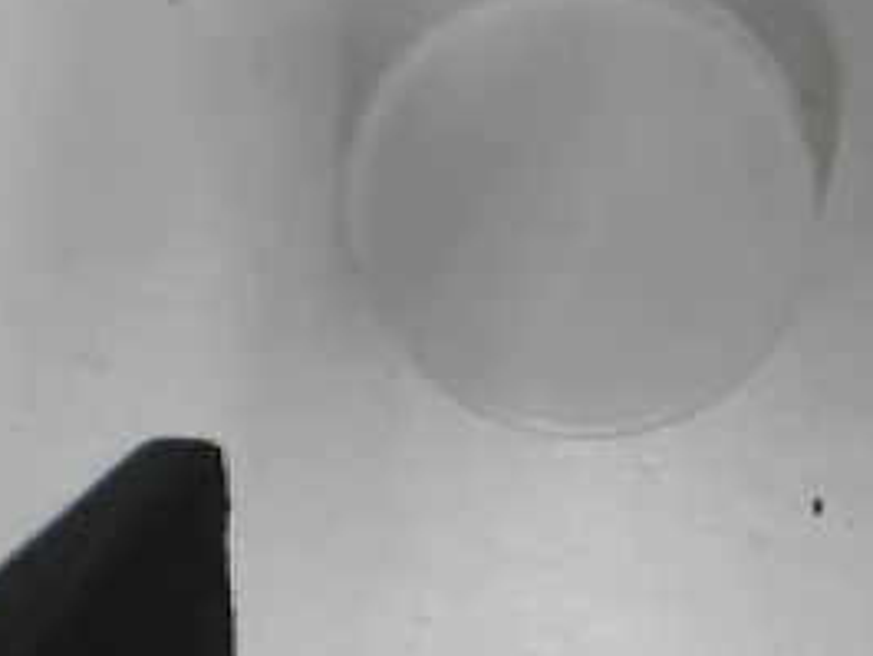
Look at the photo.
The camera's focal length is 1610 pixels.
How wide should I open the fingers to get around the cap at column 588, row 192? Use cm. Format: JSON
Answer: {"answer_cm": 4.0}
